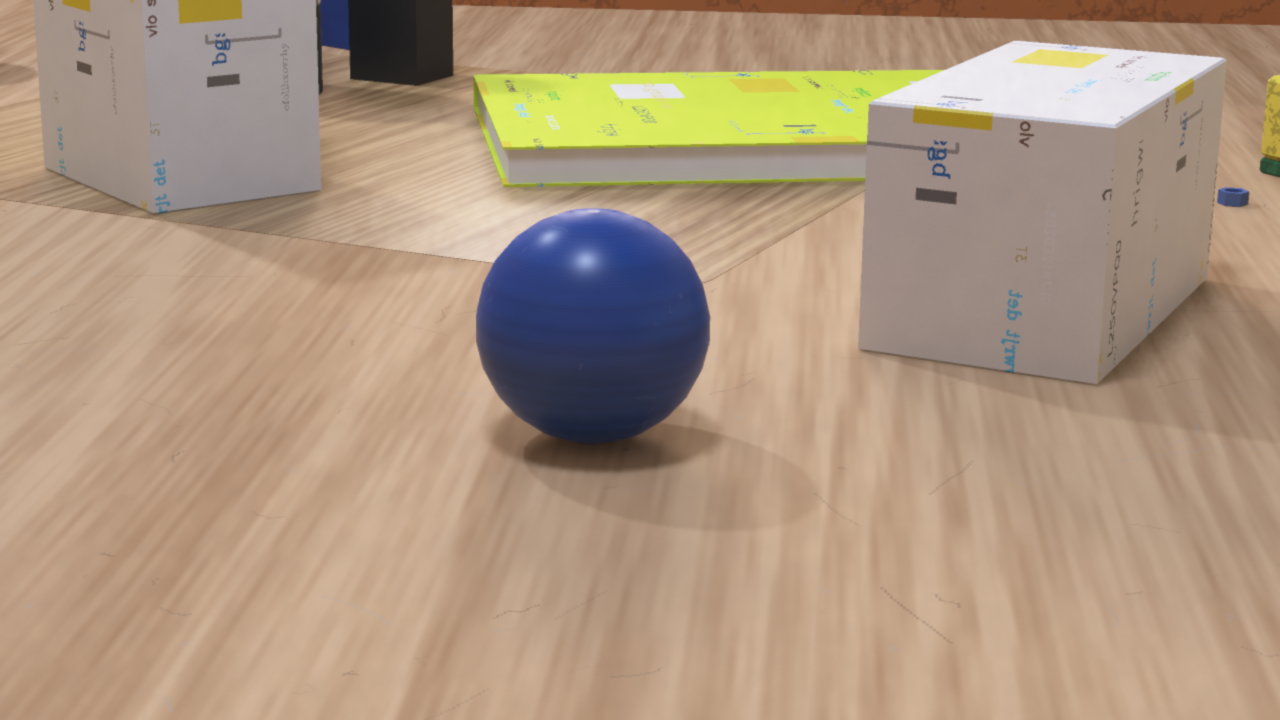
Query: Please report the distance between the lens and pixel x=1200, y=99. Tell me briefly.
Result: Maybe 64.9 cm.
Query: The ball at pixel x=592, y=325 is how far from the camera? Tell me briefly.
Result: 50.4 cm, roughly.
Query: Measure the ball at pixel x=592, y=325 to the box at pixel x=1038, y=207, straight line. Answer in a sentence.
Result: The distance is about 14.2 cm.
Query: From the camera, how far is the box at pixel x=1038, y=207? Answer in a sentence.
Result: The box at pixel x=1038, y=207 sits about 58.0 cm away.
Query: As seen in the photo, which lies farther from the camera: pixel x=939, y=629 or the nut at pixel x=1233, y=197? Answer in a sentence.
Result: The nut at pixel x=1233, y=197 is further away.
Query: I want the depth gap: how far behind the book at pixel x=681, y=126 is pixel x=649, y=45? Tell me briefly.
Result: Around 29.5 cm, I think.
Query: is the camera less than 200 cm away from pixel x=810, y=59
Result: yes
Query: Estimate how far from the lens pixel x=196, y=65 is. Tell me briefly.
Result: Approximately 75.7 cm.
